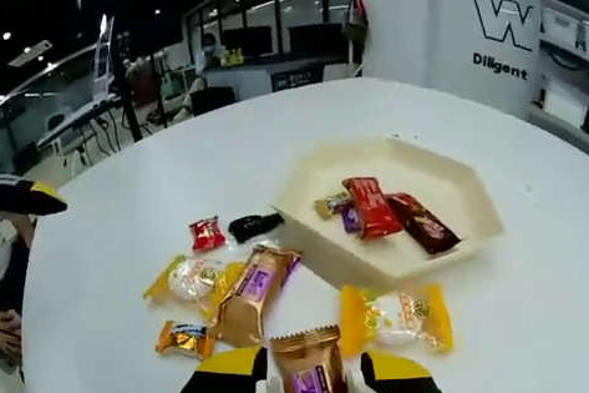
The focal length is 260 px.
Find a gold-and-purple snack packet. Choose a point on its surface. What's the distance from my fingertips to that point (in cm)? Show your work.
Where the fingertips would meet: at (330, 339), depth ~ 12.8 cm
Gold-and-purple snack packet: at (245, 306), depth ~ 16.0 cm
Ahead = object depth - fingertip depth = 16.0 - 12.8 = 3.2 cm
Right of the fingertips ~ -5.1 cm
Down from the fingertips ~ -0.8 cm
Total distance = sqrt(ahead**2 + right**2 + down**2) = sqrt(3.2**2 + (-5.1)**2 + (-0.8)**2) = 6.1 cm
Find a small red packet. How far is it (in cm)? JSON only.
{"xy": [207, 232], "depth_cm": 22.7}
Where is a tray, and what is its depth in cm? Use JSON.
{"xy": [328, 245], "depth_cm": 19.1}
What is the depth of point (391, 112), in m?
0.522
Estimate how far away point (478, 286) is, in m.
0.176
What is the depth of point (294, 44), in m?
2.965
